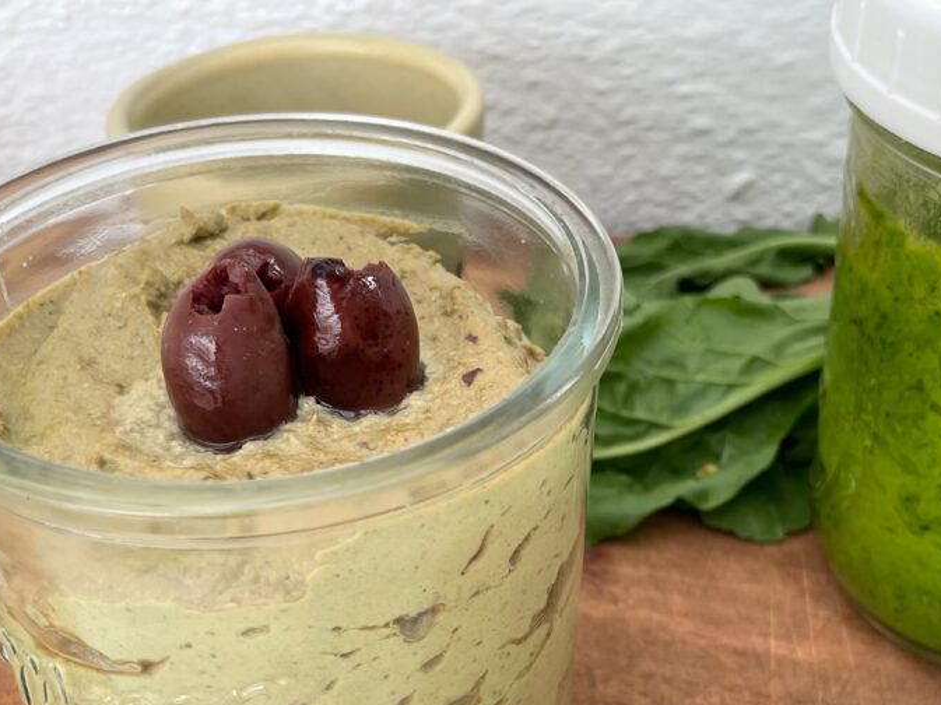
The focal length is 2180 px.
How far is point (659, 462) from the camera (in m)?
0.419
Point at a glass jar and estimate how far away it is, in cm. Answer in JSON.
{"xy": [281, 604], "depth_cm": 27.7}
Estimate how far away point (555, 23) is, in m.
0.473
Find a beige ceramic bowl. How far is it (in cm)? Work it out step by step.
Pixel: (309, 84)
Opposite edges: (116, 100), (478, 81)
Size in the image = √((478 − 116)² + (100 − 81)²) = 362 px
True size ≈ 7.1 cm
Distance from the camera = focal length × true size / size in the image = 2180 × 7.1 / 362 = 42.8 cm
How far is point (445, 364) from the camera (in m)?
0.310
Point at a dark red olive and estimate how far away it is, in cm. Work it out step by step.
Pixel: (225, 358)
Opposite edges: (217, 260), (235, 448)
Size in the image = √((235 − 217)² + (448 − 260)²) = 189 px
True size ≈ 2.5 cm
Distance from the camera = focal length × true size / size in the image = 2180 × 2.5 / 189 = 28.8 cm
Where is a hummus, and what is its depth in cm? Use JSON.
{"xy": [297, 642], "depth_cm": 28.1}
